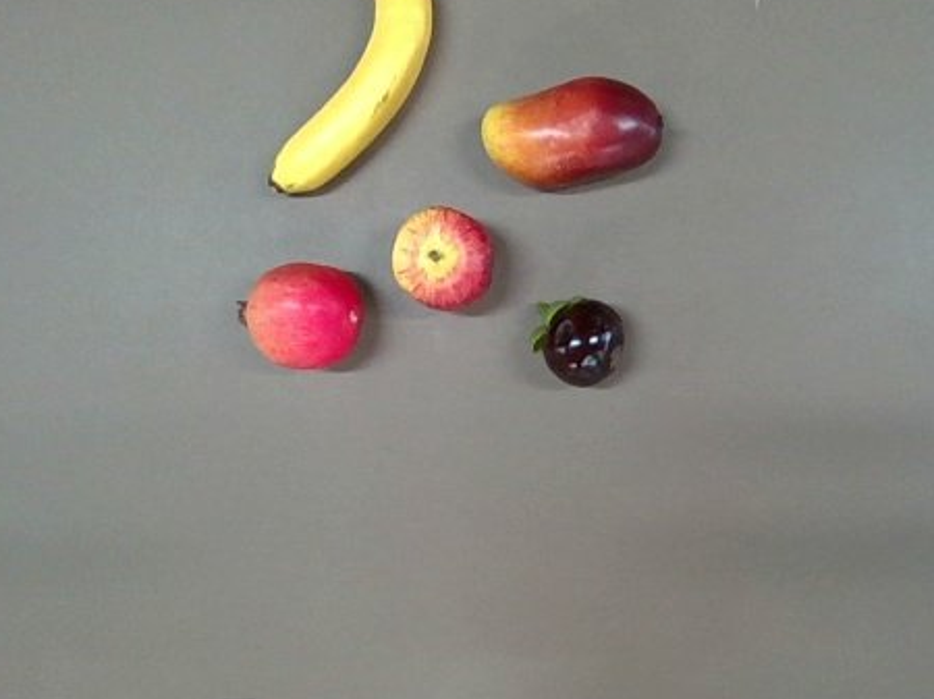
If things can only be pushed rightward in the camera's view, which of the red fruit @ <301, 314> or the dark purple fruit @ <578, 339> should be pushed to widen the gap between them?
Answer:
the dark purple fruit
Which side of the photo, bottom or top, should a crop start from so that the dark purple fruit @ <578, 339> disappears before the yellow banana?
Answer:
bottom
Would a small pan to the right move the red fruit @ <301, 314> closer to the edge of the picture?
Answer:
yes
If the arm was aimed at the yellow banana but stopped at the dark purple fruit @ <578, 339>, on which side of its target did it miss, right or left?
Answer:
right
